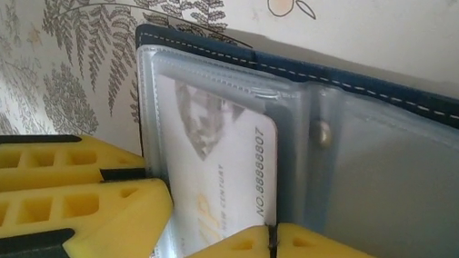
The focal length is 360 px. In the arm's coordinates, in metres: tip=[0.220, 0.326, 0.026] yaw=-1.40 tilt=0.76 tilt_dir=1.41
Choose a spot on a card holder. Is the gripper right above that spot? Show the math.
Card holder: at (422, 193)
Where the gripper would land: (292, 228)
Error right in the image ≈ 0.033 m
Error up in the image ≈ 0.020 m
Image right, in the arm's axes = (cos(yaw), sin(yaw)) = (cos(-1.40), sin(-1.40)) = (0.170, -0.985)
Image up, in the arm's axes = (-sin(yaw), cos(yaw)) = (0.985, 0.170)
Move = error right × image right + error up × image up = 0.033 × (0.170, -0.985) + 0.020 × (0.985, 0.170) = (0.025, -0.029) m
New position = tip + move = (0.220, 0.326) + (0.025, -0.029) = (0.245, 0.297) m
Distance to move = √(0.025² + (-0.029)²) = 0.038 m
Lined up (within 0.02 m)? 0.038 ≥ 0.02, so no
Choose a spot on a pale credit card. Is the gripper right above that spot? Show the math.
Pale credit card: at (220, 143)
Where the gripper would land: (292, 228)
Error right in the image ≈ -0.023 m
Error up in the image ≈ 0.022 m
Image right, in the arm's axes = (cos(yaw), sin(yaw)) = (cos(-1.40), sin(-1.40)) = (0.170, -0.985)
Image up, in the arm's axes = (-sin(yaw), cos(yaw)) = (0.985, 0.170)
Move = error right × image right + error up × image up = -0.023 × (0.170, -0.985) + 0.022 × (0.985, 0.170) = (0.018, 0.026) m
New position = tip + move = (0.220, 0.326) + (0.018, 0.026) = (0.238, 0.352) m
Distance to move = √(0.018² + 0.026²) = 0.032 m
Lined up (within 0.02 m)? 0.032 ≥ 0.02, so no
